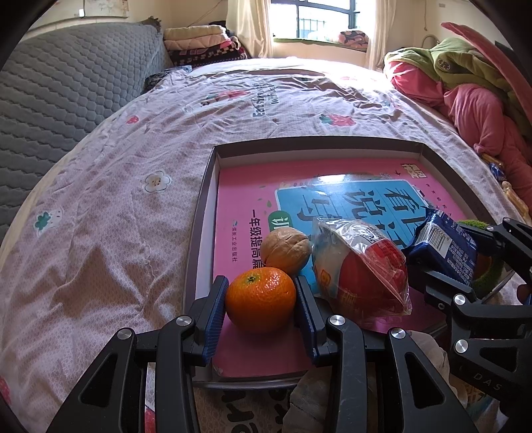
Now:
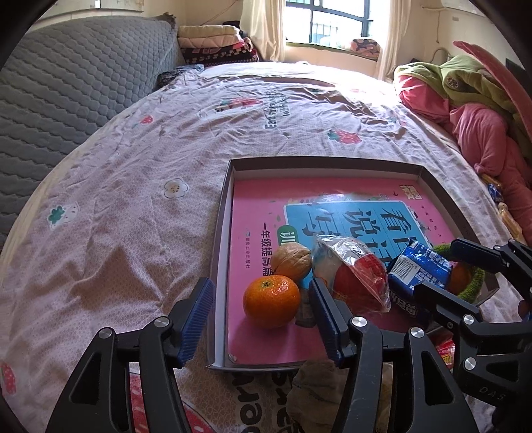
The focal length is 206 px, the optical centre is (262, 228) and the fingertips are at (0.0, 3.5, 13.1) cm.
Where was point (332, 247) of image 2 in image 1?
[336, 231]
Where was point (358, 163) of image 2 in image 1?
[356, 142]
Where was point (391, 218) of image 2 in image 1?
[396, 198]
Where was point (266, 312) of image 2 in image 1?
[252, 314]
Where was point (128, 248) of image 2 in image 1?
[105, 247]
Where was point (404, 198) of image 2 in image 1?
[407, 176]
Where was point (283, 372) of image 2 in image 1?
[281, 387]
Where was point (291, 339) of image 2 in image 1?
[288, 346]
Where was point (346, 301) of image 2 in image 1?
[355, 301]
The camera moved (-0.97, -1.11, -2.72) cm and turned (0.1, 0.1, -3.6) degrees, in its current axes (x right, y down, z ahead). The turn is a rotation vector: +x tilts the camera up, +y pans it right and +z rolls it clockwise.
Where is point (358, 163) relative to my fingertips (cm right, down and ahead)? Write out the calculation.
Match in image 1: (356, 142)
Lens distortion: too large to triangulate
Depth ~ 25.5 cm
Right of the camera ~ 13.5 cm
Down from the camera ~ -9.1 cm
From the fingertips = (right, down, depth) - fingertips = (13.5, -9.1, 25.5) - (0.0, 3.5, 13.1) = (13.5, -12.6, 12.4) cm
Between the fingers? no
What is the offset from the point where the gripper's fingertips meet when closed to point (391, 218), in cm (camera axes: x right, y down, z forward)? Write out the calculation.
Match in image 1: (396, 198)
Lens distortion: too large to triangulate
Depth ~ 21.4 cm
Right of the camera ~ 15.6 cm
Down from the camera ~ -1.2 cm
From the fingertips = (right, down, depth) - fingertips = (15.6, -1.2, 21.4) - (0.0, 3.5, 13.1) = (15.6, -4.7, 8.3) cm
Between the fingers? no
